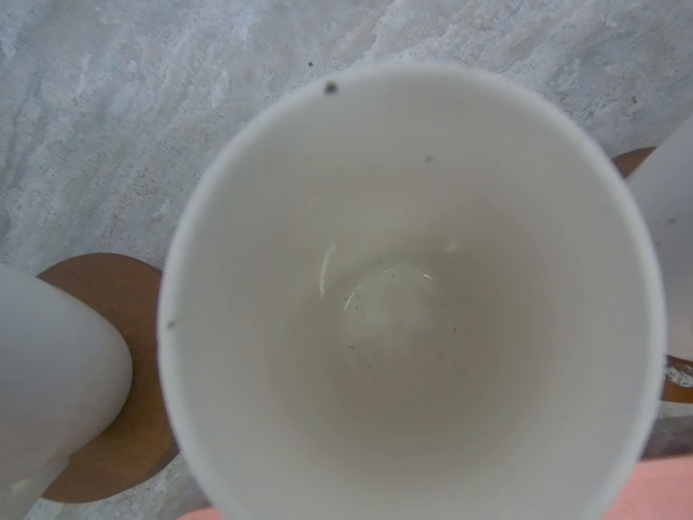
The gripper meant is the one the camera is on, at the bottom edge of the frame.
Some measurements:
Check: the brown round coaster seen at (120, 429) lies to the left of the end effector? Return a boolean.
True

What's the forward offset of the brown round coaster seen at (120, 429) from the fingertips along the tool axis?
59 millimeters.

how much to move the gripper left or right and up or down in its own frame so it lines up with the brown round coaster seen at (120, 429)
122 millimeters to the left, 29 millimeters down.

